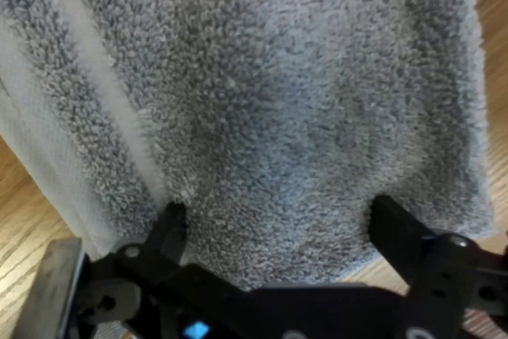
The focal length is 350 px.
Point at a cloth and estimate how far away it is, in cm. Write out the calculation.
Position in the image: (292, 117)
Opposite edges: (7, 144), (487, 144)
Span in pixels = 487 − 7 = 480 px
Actual span ≈ 19.9 cm
Distance from the camera = focal length × actual span / span in pixels = 350 × 19.9 / 480 = 14.5 cm
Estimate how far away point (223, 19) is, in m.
0.12
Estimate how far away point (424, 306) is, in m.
0.08
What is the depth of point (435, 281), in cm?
8.8
